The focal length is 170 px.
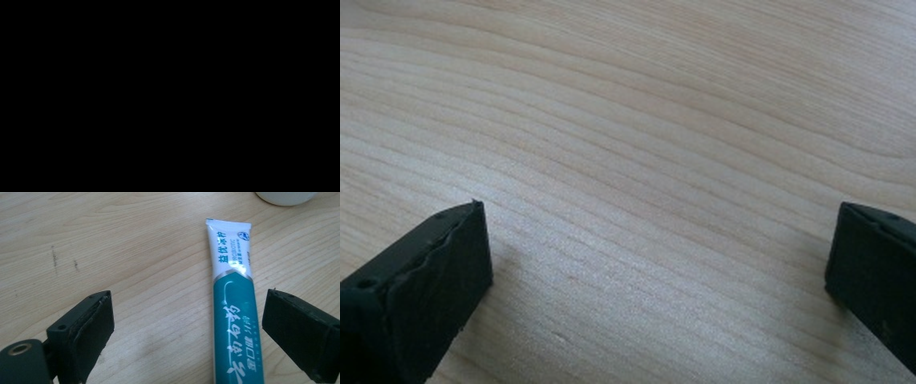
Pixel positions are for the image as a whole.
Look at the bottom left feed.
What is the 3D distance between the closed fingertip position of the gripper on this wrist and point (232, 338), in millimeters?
44

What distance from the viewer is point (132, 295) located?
0.539 feet

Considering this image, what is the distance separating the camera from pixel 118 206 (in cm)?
21.3

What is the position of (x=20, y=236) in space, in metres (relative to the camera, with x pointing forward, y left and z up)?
(0.207, 0.180, 0.062)

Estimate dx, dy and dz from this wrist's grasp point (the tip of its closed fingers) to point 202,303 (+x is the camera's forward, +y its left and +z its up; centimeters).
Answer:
(4.2, -1.9, -0.6)

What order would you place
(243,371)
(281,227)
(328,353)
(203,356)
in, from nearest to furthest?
(328,353)
(243,371)
(203,356)
(281,227)

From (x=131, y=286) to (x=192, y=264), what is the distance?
0.208 feet

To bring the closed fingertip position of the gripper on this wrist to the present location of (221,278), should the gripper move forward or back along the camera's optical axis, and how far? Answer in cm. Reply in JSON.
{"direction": "forward", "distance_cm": 2.9}

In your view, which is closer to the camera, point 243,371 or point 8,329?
point 243,371

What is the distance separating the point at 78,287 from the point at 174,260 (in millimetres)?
99

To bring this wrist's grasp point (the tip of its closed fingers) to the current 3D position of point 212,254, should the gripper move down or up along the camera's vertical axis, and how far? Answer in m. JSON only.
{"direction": "up", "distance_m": 0.038}

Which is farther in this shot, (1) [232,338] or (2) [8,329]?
(2) [8,329]

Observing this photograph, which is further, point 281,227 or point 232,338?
point 281,227

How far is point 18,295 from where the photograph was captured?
175 millimetres

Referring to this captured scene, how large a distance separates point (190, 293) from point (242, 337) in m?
0.059

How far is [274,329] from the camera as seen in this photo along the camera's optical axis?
0.286 feet

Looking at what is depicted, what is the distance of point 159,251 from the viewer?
182mm

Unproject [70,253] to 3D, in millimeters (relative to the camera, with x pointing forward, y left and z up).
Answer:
(190, 109, 38)

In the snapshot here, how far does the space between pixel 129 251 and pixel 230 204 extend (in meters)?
0.128

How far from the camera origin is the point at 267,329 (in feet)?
0.303

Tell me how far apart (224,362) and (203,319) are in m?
0.042

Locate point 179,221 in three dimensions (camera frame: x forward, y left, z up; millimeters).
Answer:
(196, -10, 76)

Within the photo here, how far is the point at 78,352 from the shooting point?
0.062 m

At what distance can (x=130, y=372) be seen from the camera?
0.450 ft

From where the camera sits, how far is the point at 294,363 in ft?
0.426

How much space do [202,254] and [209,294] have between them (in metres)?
0.044

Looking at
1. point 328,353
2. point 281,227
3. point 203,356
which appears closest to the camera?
point 328,353
